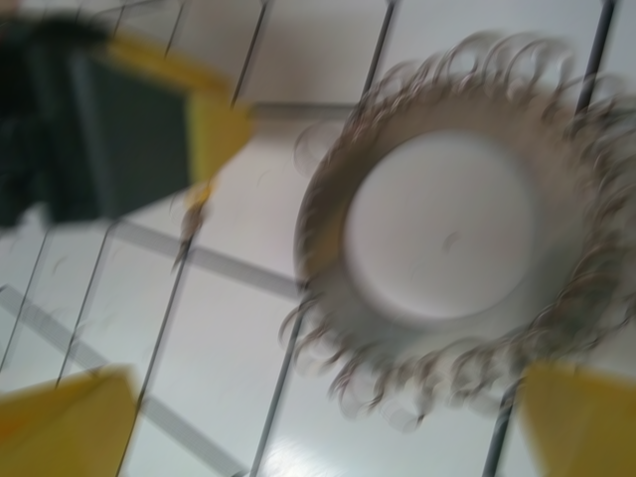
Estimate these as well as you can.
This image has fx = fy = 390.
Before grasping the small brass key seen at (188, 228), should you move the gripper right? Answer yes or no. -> no
